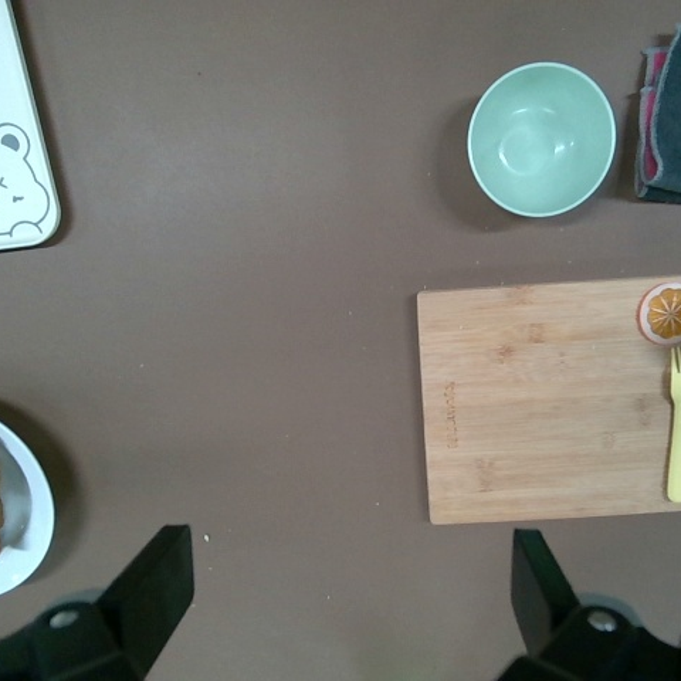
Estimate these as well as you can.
Is the blue bowl seen at <542, 134> over 20 cm wide? Return a boolean.
False
quick one: does the plate seen at <26, 535> move right or left to get to the pale wooden board seen at <546, 400>?
Right
Assuming the camera doesn't move, which way should the blue bowl seen at <542, 134> be pushed sideways so it sits in the horizontal centre of the image?
Left
In image coordinates, must the plate seen at <26, 535> move up or down to reach the pale wooden board seen at <546, 400>?
Up
vertically in the picture, does the blue bowl seen at <542, 134> go down or up to reach the plate seen at <26, 535>?
Down
